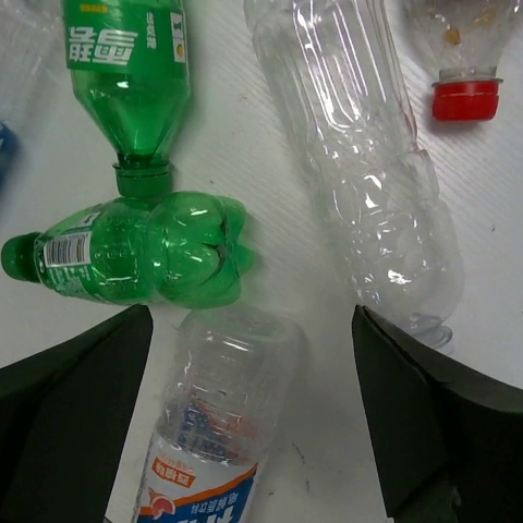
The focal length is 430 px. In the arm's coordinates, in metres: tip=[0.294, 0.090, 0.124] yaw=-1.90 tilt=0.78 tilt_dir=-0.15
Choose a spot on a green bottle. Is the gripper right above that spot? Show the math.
Green bottle: pixel (124, 251)
Spot straight below the gripper: (291, 273)
Error right in the image ≈ -0.076 m
Error up in the image ≈ 0.016 m
Image right, in the arm's axes = (cos(yaw), sin(yaw)) = (cos(-1.90), sin(-1.90)) = (-0.323, -0.946)
Image up, in the arm's axes = (-sin(yaw), cos(yaw)) = (0.946, -0.323)
Move = error right × image right + error up × image up = -0.076 × (-0.323, -0.946) + 0.016 × (0.946, -0.323) = (0.040, 0.067) m
Target = tip + move = (0.294, 0.090) + (0.040, 0.067) = (0.334, 0.157) m
Distance to move = √(0.040² + 0.067²) = 0.078 m
Lined up (within 0.02 m)? 0.078 ≥ 0.02, so no
